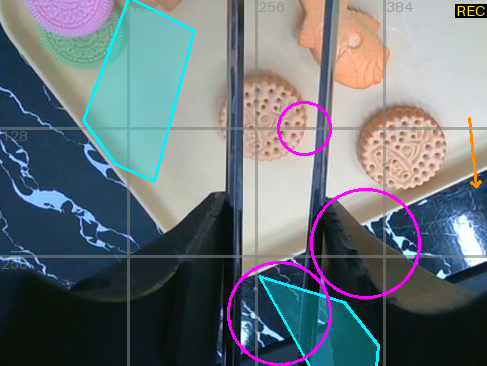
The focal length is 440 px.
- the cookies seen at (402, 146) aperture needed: 4.9 centimetres
